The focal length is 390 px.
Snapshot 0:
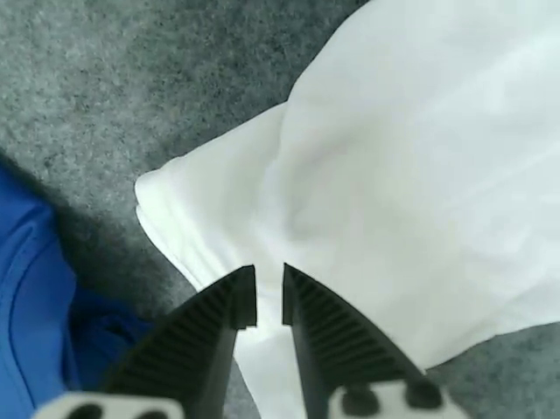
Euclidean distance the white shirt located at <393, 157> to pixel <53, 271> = 0.14 m
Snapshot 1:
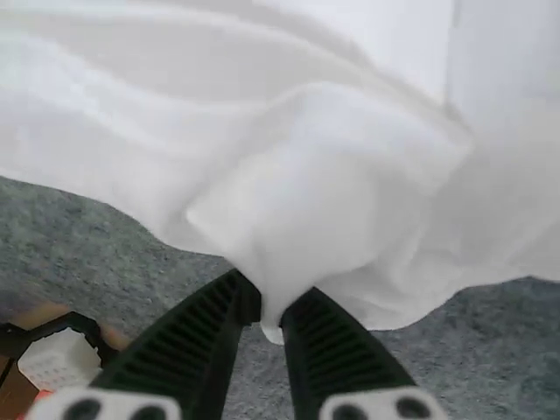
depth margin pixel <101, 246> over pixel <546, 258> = 0.05 m
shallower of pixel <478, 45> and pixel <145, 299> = pixel <478, 45>
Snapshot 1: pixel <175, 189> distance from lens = 0.13 m
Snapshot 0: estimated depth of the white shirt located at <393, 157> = 0.16 m
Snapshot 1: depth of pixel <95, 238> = 0.17 m
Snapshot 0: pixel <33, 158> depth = 0.17 m
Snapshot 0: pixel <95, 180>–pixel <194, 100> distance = 0.06 m
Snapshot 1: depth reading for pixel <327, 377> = 0.08 m
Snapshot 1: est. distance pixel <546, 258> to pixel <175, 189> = 0.11 m
